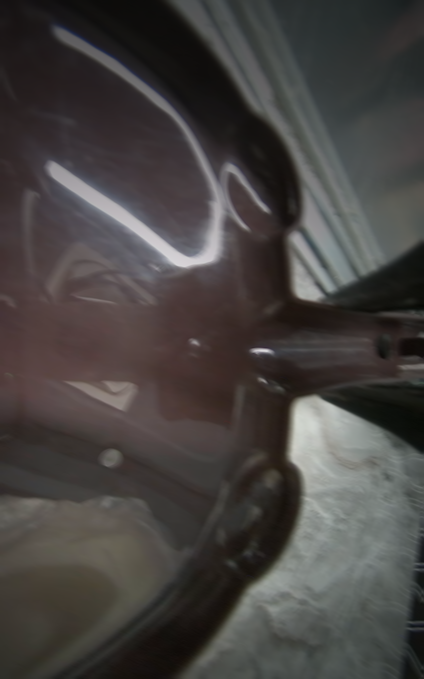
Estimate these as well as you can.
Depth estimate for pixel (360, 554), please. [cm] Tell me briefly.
23.0 cm from the camera.
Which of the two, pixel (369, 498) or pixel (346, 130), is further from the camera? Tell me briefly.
I'd go with pixel (369, 498).
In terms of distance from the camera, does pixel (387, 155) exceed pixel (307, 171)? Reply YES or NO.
YES
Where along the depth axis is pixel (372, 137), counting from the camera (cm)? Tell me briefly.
Pixel (372, 137) sits about 21.1 cm away.
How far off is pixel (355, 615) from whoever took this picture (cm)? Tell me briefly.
Pixel (355, 615) sits about 22.5 cm away.
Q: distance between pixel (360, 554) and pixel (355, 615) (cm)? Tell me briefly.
About 5.6 cm, straight-line.
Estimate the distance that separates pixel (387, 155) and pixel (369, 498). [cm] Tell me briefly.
The distance is about 34.4 cm.
